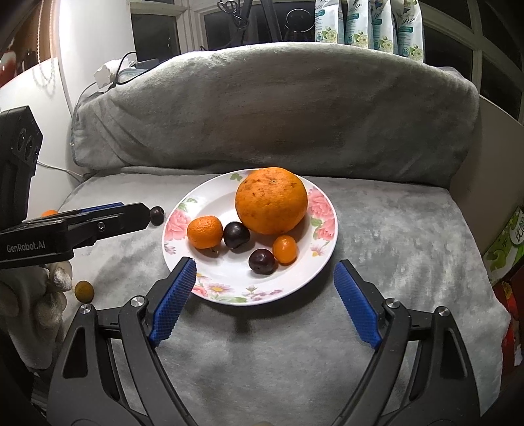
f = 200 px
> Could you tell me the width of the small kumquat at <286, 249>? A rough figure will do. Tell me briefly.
Just about 23 mm.
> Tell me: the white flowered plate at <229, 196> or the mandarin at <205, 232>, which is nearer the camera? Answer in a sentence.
The mandarin sits closer.
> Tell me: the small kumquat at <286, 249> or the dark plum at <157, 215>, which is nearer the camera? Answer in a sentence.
The small kumquat is the nearer one.
